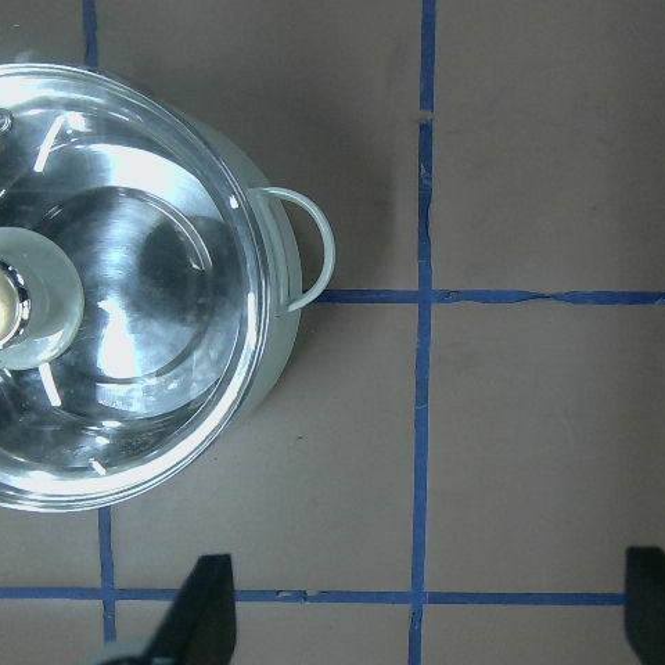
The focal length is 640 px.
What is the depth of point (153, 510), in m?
0.497
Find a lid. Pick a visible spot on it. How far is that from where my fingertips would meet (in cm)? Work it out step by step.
Where the fingertips would meet: at (425, 569), depth ≈ 16.0 cm
Lid: at (140, 276), depth ≈ 42.5 cm
Ahead = object depth − fingertip depth = 42.5 − 16.0 = 26.5 cm
Right of the fingertips ≈ -17.1 cm
Down from the fingertips ≈ -9.5 cm
Distance = √(ahead² + right² + down²) = √(26.5² + (-17.1)² + (-9.5)²) = 32.9 cm
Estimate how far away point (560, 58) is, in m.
0.456
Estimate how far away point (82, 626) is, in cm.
50.8
